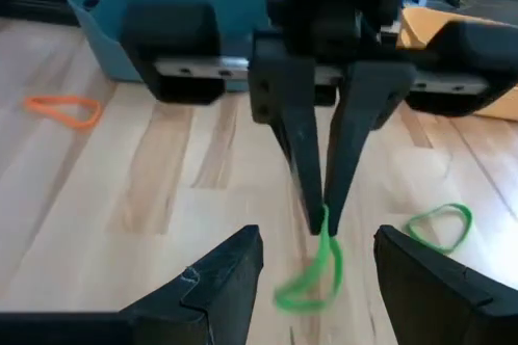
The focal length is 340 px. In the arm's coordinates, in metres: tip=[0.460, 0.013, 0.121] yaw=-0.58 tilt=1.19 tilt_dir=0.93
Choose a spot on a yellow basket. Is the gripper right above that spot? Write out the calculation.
Yellow basket: at (516, 105)
Spot straight below the gripper: below the image
Gap right in the image ≈ 0.287 m
Gap up in the image ≈ 0.310 m
Image right, in the arm's axes = (cos(yaw), sin(yaw)) = (cos(-0.58), sin(-0.58)) = (0.836, -0.548)
Image up, in the arm's axes = (-sin(yaw), cos(yaw)) = (0.548, 0.836)
Move = gap right × image right + gap up × image up = 0.287 × (0.836, -0.548) + 0.310 × (0.548, 0.836) = (0.410, 0.102) m
Goal = tip + move = (0.460, 0.013) + (0.410, 0.102) = (0.870, 0.115) m
Distance to move = √(0.410² + 0.102²) = 0.422 m
Lined up (within 0.02 m)? 0.422 ≥ 0.02, so no
